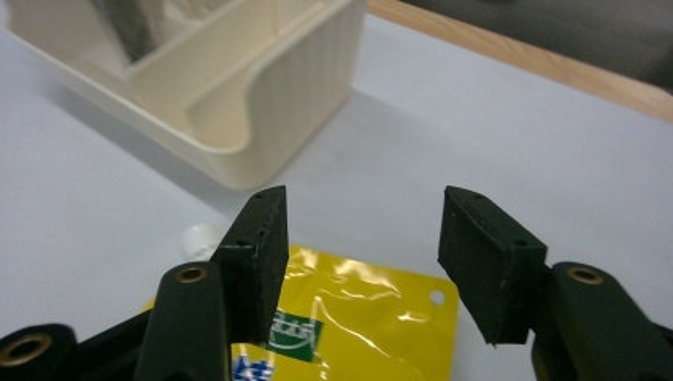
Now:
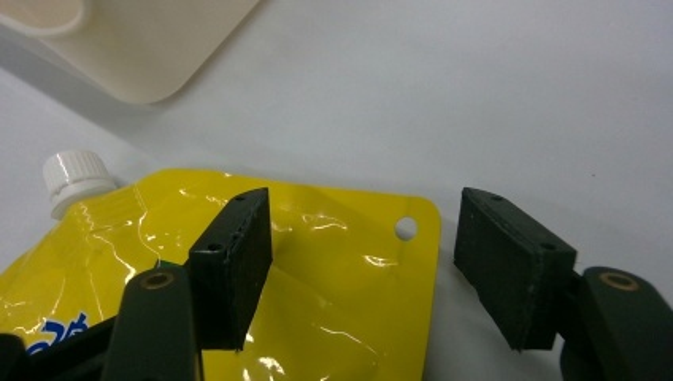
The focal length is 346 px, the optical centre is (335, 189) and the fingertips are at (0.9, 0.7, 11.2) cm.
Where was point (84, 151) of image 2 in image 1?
[212, 224]
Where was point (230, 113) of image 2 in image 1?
[305, 199]
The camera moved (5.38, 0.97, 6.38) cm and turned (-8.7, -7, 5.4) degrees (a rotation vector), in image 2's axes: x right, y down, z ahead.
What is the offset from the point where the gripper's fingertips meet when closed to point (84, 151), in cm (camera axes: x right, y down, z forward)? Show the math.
Same point in image 1: (212, 224)
Lens distortion: small
With the camera's turn undone = (212, 224) rotated by (8.7, 7, -5.4) degrees = (260, 180)
Shift in x = 260 - 84 = 176 px
Pixels from centre = 260 - 335 = -75 px
Depth = (focal length · move right - pixels from centre · move ahead) / shift = (346 · 5.38 - (-75) · 6.38) / 176 = (1861.48 - (-478.5)) / 176 = 2339.98 / 176 = 13.3 cm
Right of the camera = (x - centre x) · depth / focal length = (84 - 335) · 13.3 / 346 = -9.6 cm
Down from the camera = (y - centre y) · depth / focal length = (151 - 189) · 13.3 / 346 = -1.5 cm
From the fingertips = (right, down, depth) - fingertips = (-9.6, -1.5, 13.3) - (0.9, 0.7, 11.2) = (-10.5, -2.2, 2.1) cm
Between the fingers? no
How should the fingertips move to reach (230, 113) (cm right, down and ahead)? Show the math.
Same point in image 1: (305, 199)
Lens distortion: small
With the camera's turn undone = (305, 199) rotated by (8.7, 7, -5.4) degrees = (346, 147)
Shift in x = 346 - 230 = 116 px
Pixels from centre = 346 - 335 = 11 px
Depth = (focal length · move right - pixels from centre · move ahead) / shift = (346 · 5.38 - 11 · 6.38) / 116 = (1861.48 - 70.18) / 116 = 1791.3 / 116 = 15.4 cm
Right of the camera = (x - centre x) · depth / focal length = (230 - 335) · 15.4 / 346 = -4.7 cm
Down from the camera = (y - centre y) · depth / focal length = (113 - 189) · 15.4 / 346 = -3.4 cm
From the fingertips = (right, down, depth) - fingertips = (-4.7, -3.4, 15.4) - (0.9, 0.7, 11.2) = (-5.6, -4.1, 4.2) cm
Between the fingers? no
